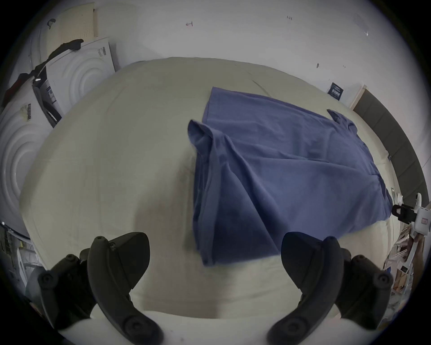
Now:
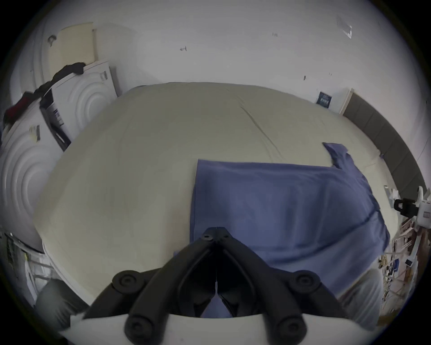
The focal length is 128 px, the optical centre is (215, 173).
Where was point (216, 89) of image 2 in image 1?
[221, 63]
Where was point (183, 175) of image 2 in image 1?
[176, 129]
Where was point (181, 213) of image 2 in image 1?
[168, 173]
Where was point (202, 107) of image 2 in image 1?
[204, 73]
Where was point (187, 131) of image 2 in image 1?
[186, 90]
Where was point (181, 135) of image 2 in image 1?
[178, 93]
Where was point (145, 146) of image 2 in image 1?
[136, 104]
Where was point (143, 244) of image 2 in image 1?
[114, 214]
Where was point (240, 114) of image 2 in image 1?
[246, 82]
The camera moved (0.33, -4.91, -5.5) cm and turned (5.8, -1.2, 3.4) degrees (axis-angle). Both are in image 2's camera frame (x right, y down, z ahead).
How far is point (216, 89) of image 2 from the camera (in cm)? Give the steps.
Same point in image 1: (221, 63)
Lens distortion: too large to triangulate
Depth ≈ 55.9 cm
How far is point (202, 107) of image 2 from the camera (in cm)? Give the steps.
Same point in image 1: (204, 73)
Lens distortion: too large to triangulate
Depth ≈ 41.7 cm
